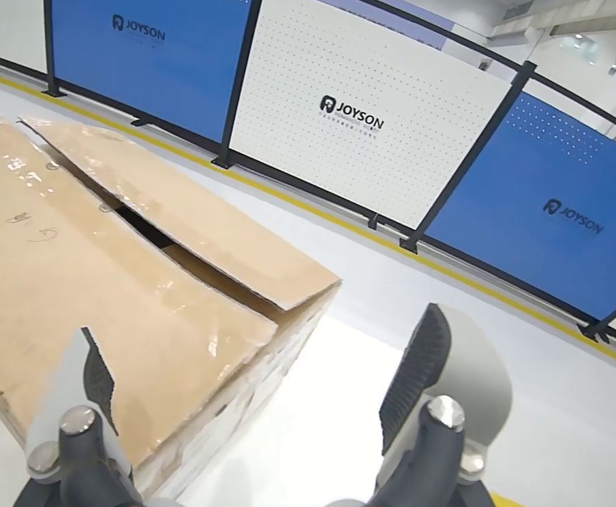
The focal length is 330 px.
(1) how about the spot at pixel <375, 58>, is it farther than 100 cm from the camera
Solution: yes
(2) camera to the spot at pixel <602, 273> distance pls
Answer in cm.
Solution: 226.9 cm
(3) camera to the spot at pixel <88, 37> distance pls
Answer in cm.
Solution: 220.6 cm
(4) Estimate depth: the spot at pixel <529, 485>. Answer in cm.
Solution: 114.5 cm
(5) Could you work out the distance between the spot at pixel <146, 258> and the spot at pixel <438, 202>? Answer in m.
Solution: 2.327 m
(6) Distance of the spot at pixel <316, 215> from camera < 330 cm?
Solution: yes
